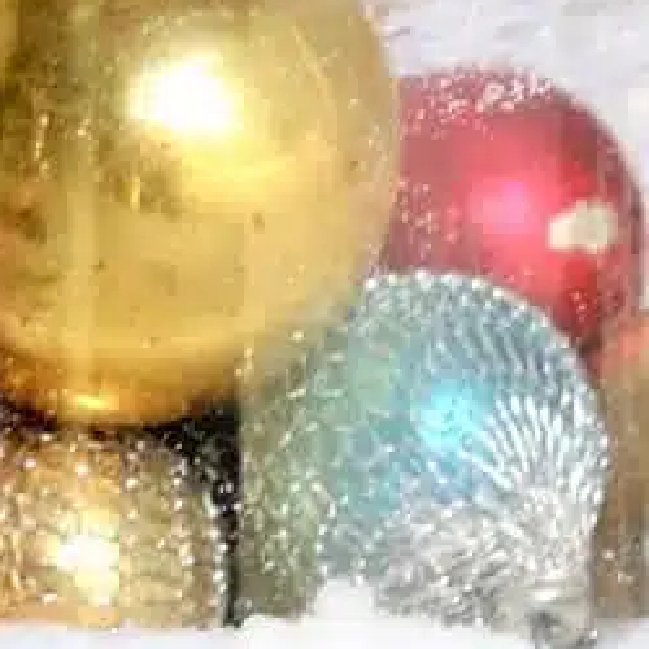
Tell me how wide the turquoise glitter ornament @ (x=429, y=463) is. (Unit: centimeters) 2.5cm
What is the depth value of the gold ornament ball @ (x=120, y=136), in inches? 17.0in
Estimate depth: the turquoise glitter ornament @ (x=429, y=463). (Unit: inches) 17.2in
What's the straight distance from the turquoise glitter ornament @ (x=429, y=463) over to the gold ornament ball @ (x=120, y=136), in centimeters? 3.1cm
